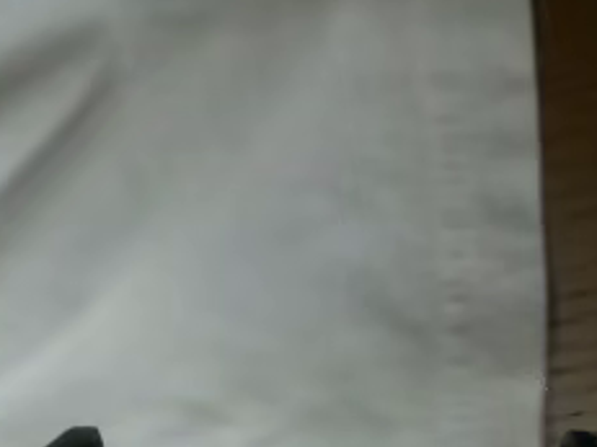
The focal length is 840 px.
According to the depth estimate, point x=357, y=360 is 18.0cm from the camera.
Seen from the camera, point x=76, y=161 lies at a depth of 17.7cm.
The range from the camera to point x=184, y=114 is 16.8cm.
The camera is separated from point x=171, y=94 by 16.7cm.
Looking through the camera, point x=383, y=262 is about 17.0cm away.
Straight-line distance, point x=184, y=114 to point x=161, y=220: 2.4cm.
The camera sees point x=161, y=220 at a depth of 17.8cm.
